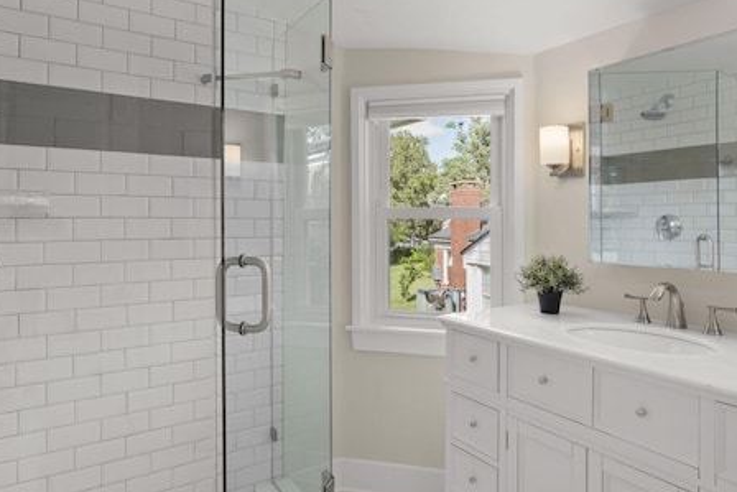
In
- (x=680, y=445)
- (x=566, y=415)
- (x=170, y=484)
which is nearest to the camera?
(x=680, y=445)

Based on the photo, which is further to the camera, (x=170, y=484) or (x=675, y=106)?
(x=170, y=484)

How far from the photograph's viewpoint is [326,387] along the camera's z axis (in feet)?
6.54

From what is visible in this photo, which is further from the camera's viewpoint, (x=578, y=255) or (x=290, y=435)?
(x=578, y=255)

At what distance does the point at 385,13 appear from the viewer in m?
2.12

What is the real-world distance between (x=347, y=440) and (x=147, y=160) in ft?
5.43

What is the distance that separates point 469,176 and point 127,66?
1.59 metres

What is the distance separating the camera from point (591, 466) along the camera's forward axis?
4.87 feet

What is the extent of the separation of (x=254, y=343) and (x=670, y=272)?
1564 mm

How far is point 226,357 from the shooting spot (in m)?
1.41

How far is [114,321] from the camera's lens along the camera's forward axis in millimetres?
2032

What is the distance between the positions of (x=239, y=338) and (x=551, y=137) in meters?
1.57

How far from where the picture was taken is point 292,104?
1707 millimetres

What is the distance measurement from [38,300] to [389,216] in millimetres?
1526

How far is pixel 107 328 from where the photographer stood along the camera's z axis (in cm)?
202

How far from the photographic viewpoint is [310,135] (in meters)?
1.83

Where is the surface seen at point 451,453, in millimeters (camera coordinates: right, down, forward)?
(317, 781, 1967)

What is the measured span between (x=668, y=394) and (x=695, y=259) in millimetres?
705

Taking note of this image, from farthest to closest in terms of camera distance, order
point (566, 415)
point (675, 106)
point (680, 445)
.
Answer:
point (675, 106) → point (566, 415) → point (680, 445)

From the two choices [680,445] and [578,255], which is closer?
[680,445]

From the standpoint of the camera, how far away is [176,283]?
2.14m

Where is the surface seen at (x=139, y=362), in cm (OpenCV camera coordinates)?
(-91, 46, 208)

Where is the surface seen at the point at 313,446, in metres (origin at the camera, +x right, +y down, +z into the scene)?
(-0.20, 0.72, 1.89)
